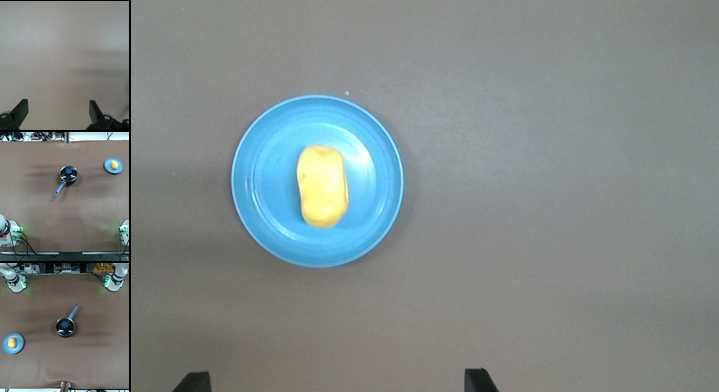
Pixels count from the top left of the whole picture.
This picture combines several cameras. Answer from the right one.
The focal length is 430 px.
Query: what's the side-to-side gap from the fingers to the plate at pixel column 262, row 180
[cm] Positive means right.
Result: -11
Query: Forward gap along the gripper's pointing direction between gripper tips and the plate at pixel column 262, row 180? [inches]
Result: 14
